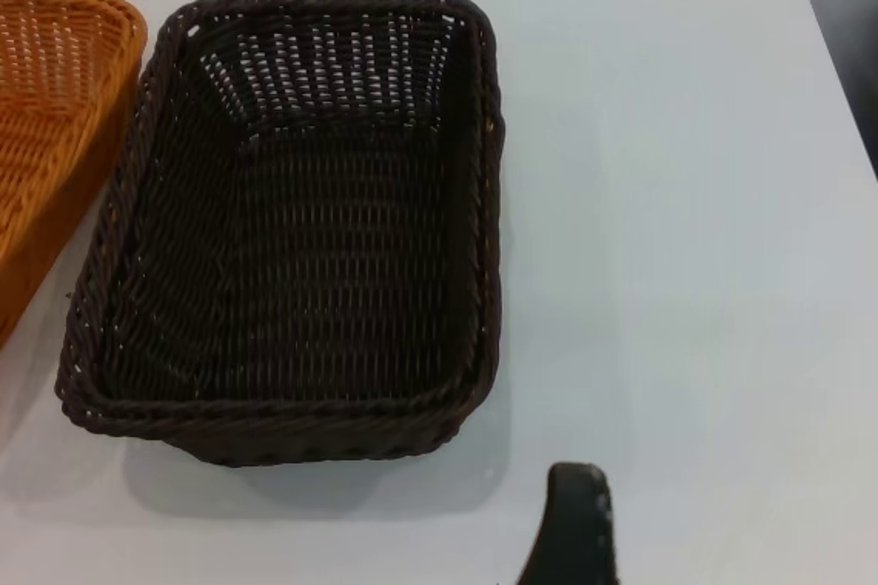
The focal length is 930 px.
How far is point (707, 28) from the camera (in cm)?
69.0
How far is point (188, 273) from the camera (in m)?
0.531
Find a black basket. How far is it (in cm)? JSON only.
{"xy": [278, 417], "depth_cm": 41.7}
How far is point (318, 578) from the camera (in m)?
0.461
